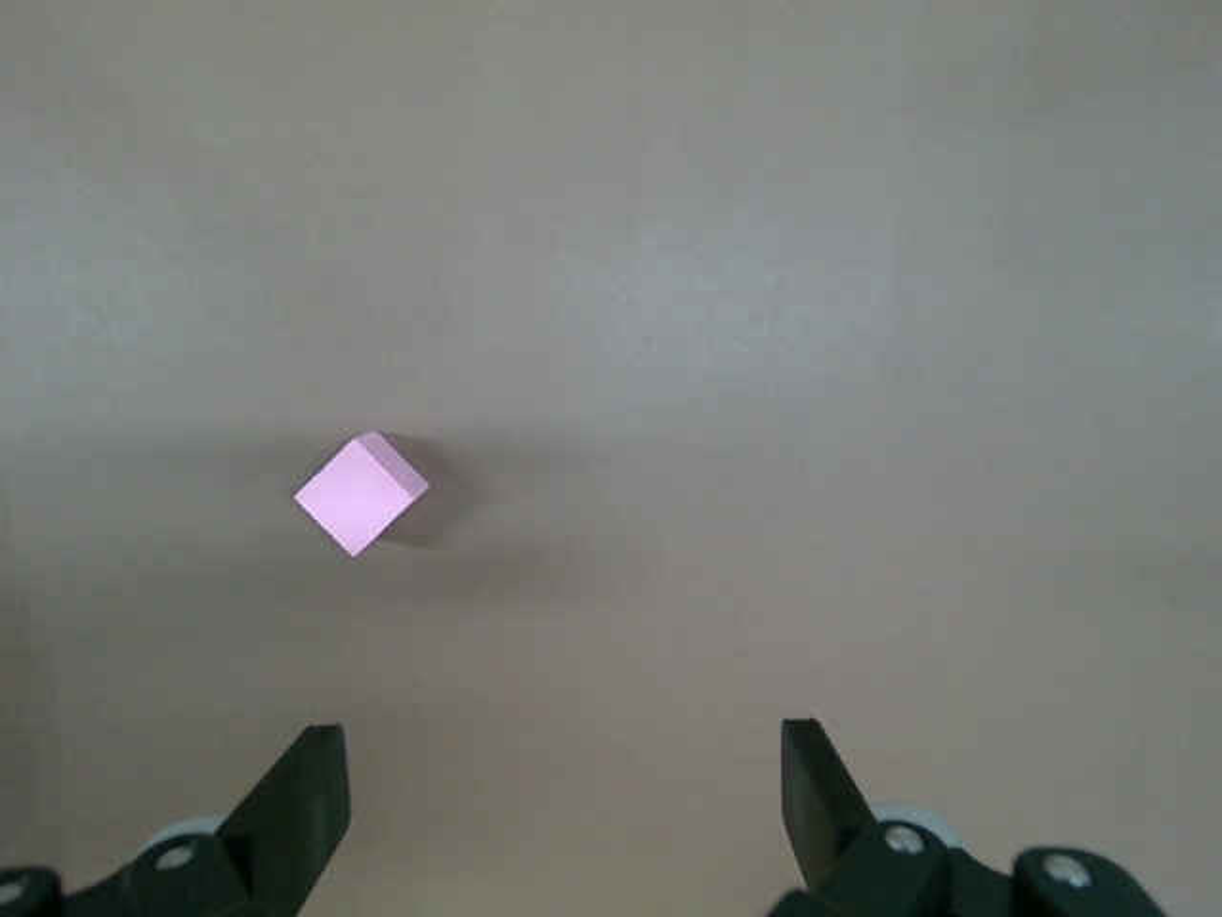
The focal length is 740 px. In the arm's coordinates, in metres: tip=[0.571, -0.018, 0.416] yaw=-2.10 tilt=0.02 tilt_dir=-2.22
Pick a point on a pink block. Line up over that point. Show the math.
Pink block: pixel (367, 486)
Spot straight below the gripper: (588, 475)
Error right in the image ≈ -0.153 m
Error up in the image ≈ 0.003 m
Image right, in the arm's axes = (cos(yaw), sin(yaw)) = (cos(-2.10), sin(-2.10)) = (-0.505, -0.863)
Image up, in the arm's axes = (-sin(yaw), cos(yaw)) = (0.863, -0.505)
Move = error right × image right + error up × image up = -0.153 × (-0.505, -0.863) + 0.003 × (0.863, -0.505) = (0.080, 0.131) m
Target = tip + move = (0.571, -0.018) + (0.080, 0.131) = (0.651, 0.113) m
Length of the move = √(0.080² + 0.131²) = 0.153 m
Lined up to begin with (within 0.02 m)? 0.153 ≥ 0.02, so no
